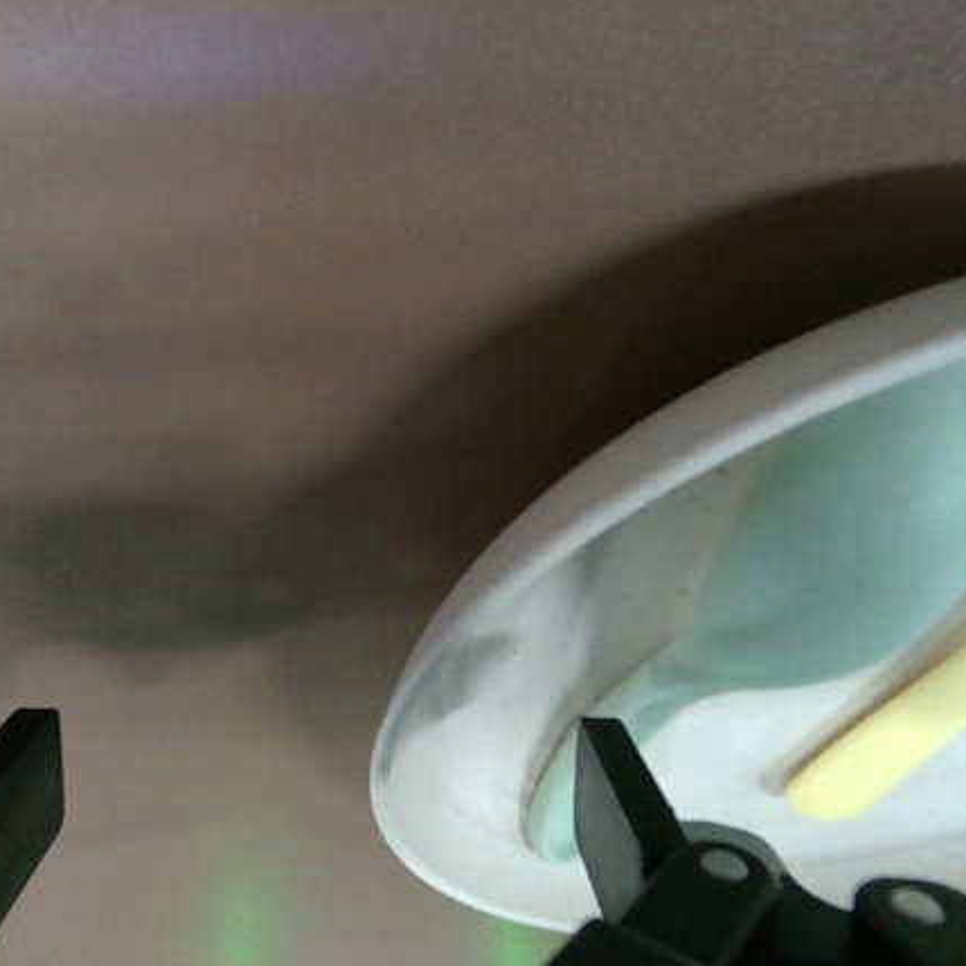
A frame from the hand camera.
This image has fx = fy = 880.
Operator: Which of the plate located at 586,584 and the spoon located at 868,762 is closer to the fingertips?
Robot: the plate
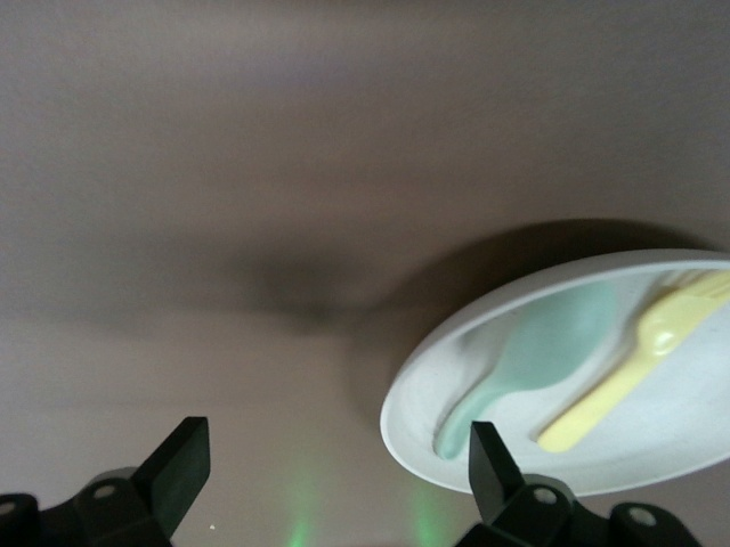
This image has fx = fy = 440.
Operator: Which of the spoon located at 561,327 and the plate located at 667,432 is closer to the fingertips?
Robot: the spoon
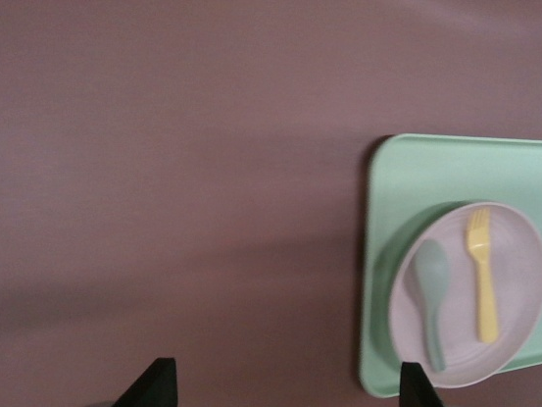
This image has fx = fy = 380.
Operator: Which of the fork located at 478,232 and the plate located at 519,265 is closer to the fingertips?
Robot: the fork
